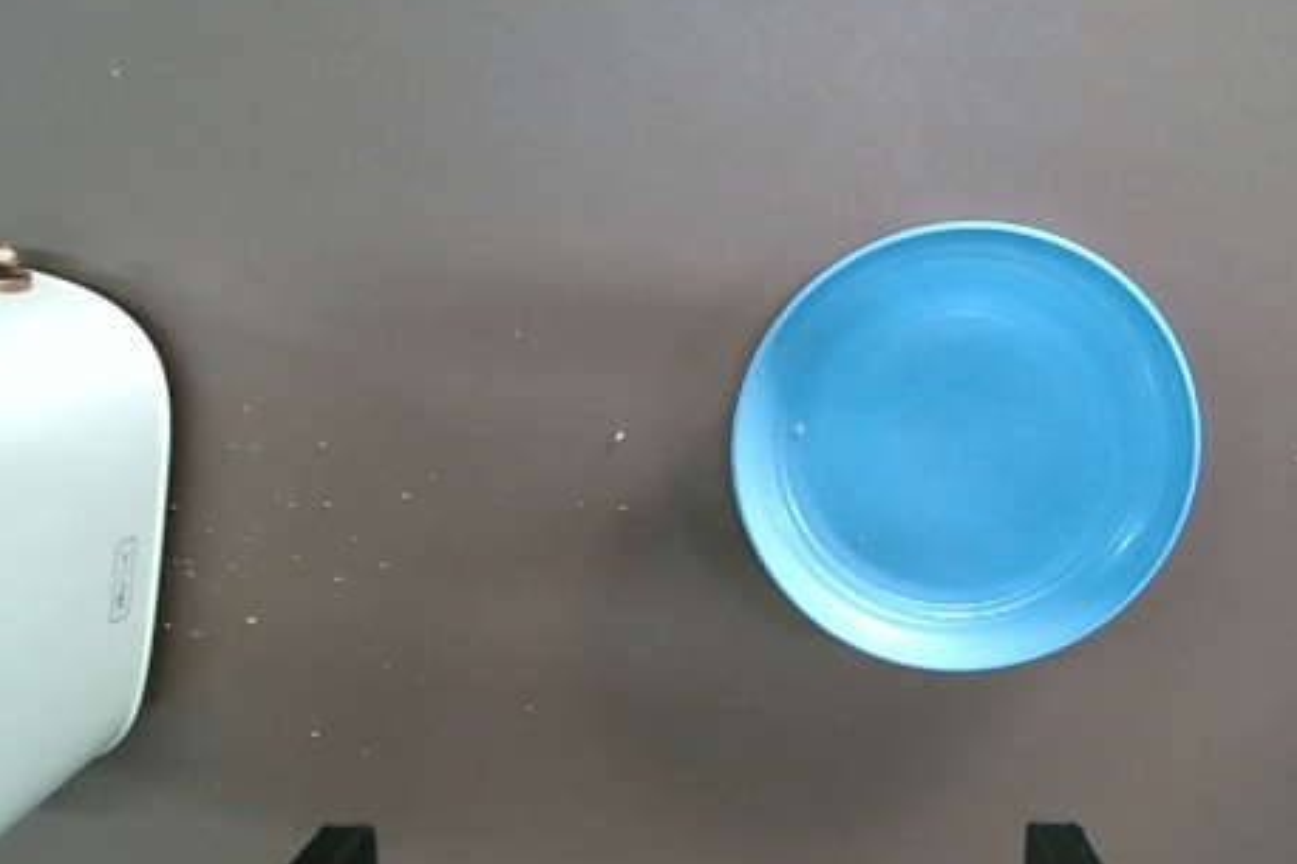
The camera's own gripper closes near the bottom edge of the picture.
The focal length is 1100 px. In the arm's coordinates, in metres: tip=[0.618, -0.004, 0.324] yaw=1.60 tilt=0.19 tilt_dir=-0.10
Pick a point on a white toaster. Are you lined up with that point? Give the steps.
White toaster: pixel (12, 392)
Going straight down, the gripper lands at: (767, 375)
Gap right in the picture ≈ -0.264 m
Gap up in the picture ≈ 0.019 m
Picture right, in the arm's axes = (cos(yaw), sin(yaw)) = (cos(1.60), sin(1.60)) = (-0.029, 1.000)
Picture up, in the arm's axes = (-sin(yaw), cos(yaw)) = (-1.000, -0.029)
Move = gap right × picture right + gap up × picture up = -0.264 × (-0.029, 1.000) + 0.019 × (-1.000, -0.029) = (-0.011, -0.265) m
Goal = tip + move = (0.618, -0.004) + (-0.011, -0.265) = (0.607, -0.269) m
Distance to move = √((-0.011)² + (-0.265)²) = 0.265 m
Lined up (within 0.02 m)? 0.265 ≥ 0.02, so no
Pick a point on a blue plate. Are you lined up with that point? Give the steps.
Blue plate: pixel (969, 412)
Going straight down, the gripper lands at: (767, 375)
Gap right in the picture ≈ 0.087 m
Gap up in the picture ≈ -0.021 m
Picture right, in the arm's axes = (cos(yaw), sin(yaw)) = (cos(1.60), sin(1.60)) = (-0.029, 1.000)
Picture up, in the arm's axes = (-sin(yaw), cos(yaw)) = (-1.000, -0.029)
Move = gap right × picture right + gap up × picture up = 0.087 × (-0.029, 1.000) + (-0.021) × (-1.000, -0.029) = (0.018, 0.088) m
Goal = tip + move = (0.618, -0.004) + (0.018, 0.088) = (0.636, 0.084) m
Distance to move = √(0.018² + 0.088²) = 0.090 m
Lined up (within 0.02 m)? 0.090 ≥ 0.02, so no
